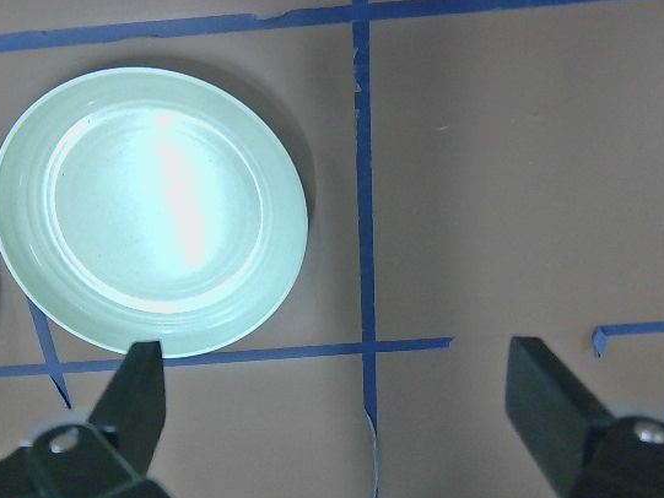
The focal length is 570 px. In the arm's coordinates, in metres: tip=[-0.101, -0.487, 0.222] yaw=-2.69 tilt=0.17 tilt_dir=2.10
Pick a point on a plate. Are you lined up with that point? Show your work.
Plate: pixel (151, 217)
Where the gripper would land: (312, 146)
Gap right in the picture ≈ -0.107 m
Gap up in the picture ≈ -0.044 m
Picture right, in the arm's axes = (cos(yaw), sin(yaw)) = (cos(-2.69), sin(-2.69)) = (-0.900, -0.436)
Picture up, in the arm's axes = (-sin(yaw), cos(yaw)) = (0.436, -0.900)
Move = gap right × picture right + gap up × picture up = -0.107 × (-0.900, -0.436) + (-0.044) × (0.436, -0.900) = (0.077, 0.086) m
New position = tip + move = (-0.101, -0.487) + (0.077, 0.086) = (-0.024, -0.401) m
Distance to move = √(0.077² + 0.086²) = 0.115 m
Lined up (within 0.02 m)? 0.115 ≥ 0.02, so no
